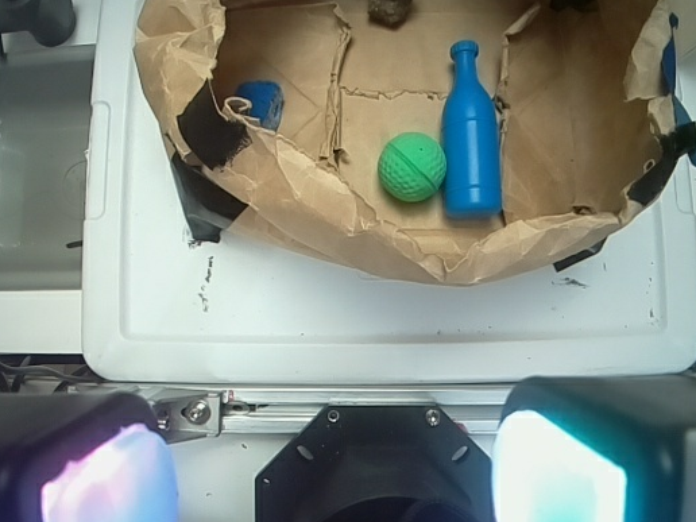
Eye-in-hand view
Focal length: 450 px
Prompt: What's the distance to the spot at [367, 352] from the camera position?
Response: Roughly 27.5 cm.

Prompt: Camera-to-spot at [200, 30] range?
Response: Roughly 19.5 cm.

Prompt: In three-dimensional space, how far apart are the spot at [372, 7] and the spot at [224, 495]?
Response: 33.0 cm

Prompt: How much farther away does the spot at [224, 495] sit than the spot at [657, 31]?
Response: Around 9.0 cm deeper.

